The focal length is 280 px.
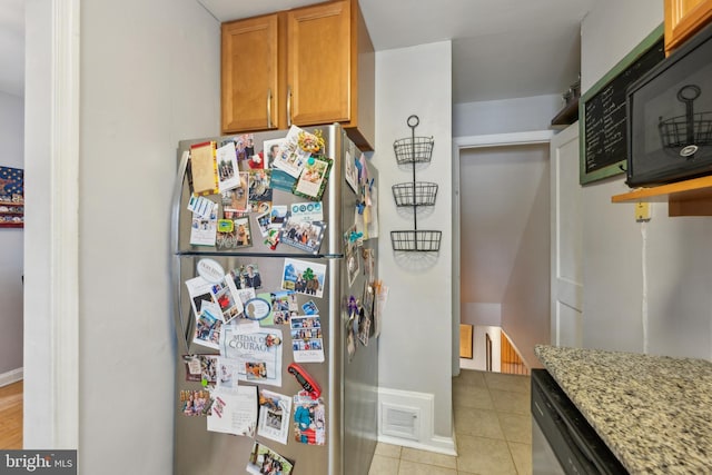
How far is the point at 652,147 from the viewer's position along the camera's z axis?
2.23ft

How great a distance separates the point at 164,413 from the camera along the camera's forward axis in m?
1.25

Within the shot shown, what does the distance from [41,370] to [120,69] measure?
109cm

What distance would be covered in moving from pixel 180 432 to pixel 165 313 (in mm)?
531

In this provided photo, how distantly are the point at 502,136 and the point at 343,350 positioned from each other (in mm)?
2214

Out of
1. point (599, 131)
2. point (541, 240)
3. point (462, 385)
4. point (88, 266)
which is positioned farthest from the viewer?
point (541, 240)

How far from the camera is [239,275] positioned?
3.76 feet

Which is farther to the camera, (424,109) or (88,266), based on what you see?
(424,109)

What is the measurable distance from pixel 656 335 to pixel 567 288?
3.06 ft

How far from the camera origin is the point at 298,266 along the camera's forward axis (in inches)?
42.8

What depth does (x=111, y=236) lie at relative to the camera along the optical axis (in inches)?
41.9

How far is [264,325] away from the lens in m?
1.12

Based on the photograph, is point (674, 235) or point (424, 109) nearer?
point (674, 235)

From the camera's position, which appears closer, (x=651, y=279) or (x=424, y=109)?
(x=651, y=279)

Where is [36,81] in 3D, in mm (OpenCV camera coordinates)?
(-1037, -505, 924)

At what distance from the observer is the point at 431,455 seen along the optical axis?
5.47 feet

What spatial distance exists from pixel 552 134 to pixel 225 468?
299 centimetres

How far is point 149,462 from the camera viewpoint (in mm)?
1188

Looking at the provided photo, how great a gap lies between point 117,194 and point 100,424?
33.1 inches

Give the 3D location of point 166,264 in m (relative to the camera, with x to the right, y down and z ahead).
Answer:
(-0.85, 0.12, 1.27)

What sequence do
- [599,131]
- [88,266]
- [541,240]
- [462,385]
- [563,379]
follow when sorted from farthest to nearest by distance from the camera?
[541,240] → [462,385] → [599,131] → [88,266] → [563,379]

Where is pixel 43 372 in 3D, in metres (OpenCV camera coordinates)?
(-1.00, 0.43, 0.91)

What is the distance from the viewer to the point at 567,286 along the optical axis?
1.96 m
